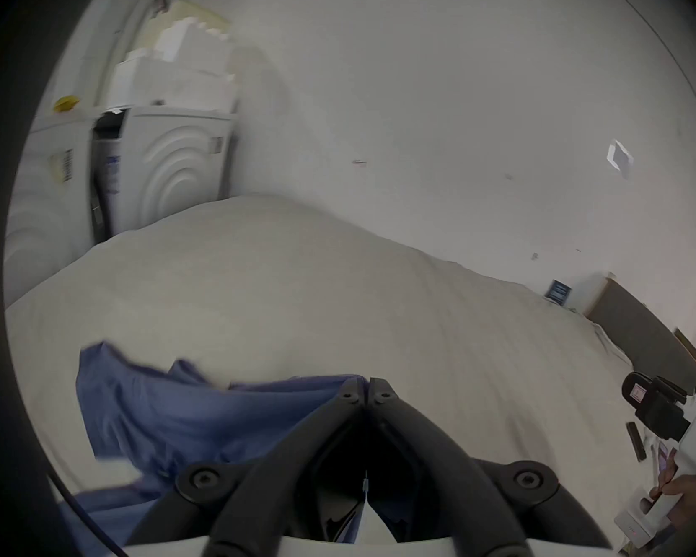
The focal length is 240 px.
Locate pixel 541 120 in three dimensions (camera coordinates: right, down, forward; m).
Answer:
(0.857, -0.724, 0.671)

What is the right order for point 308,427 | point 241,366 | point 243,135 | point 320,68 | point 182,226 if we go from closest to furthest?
point 308,427, point 241,366, point 182,226, point 320,68, point 243,135

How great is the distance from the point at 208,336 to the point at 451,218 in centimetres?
100.8

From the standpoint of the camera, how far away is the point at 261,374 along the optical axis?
0.292 metres

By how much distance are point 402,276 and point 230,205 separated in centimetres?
63.2

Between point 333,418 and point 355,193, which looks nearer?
point 333,418

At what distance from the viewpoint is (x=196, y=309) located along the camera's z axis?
341 mm

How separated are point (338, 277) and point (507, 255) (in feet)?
3.036

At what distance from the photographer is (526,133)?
0.722 m

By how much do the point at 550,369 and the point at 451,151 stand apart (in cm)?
89.3

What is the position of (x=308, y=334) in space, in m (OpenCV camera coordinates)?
(-0.066, 0.092, 0.380)

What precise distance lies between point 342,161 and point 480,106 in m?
0.656

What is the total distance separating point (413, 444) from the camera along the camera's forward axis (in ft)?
0.195

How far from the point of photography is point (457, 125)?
791 millimetres

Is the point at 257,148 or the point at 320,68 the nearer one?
the point at 320,68

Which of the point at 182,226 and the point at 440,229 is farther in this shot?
the point at 440,229

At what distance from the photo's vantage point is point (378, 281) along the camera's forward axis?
61.0 centimetres

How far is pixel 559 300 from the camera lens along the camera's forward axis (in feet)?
3.420

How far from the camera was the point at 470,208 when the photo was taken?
0.940 metres

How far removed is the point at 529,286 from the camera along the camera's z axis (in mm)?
1047

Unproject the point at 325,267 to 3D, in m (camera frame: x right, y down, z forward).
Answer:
(-0.055, -0.028, 0.589)

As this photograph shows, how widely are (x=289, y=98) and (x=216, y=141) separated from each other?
37.2 cm

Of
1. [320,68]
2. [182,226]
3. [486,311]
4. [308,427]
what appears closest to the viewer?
[308,427]
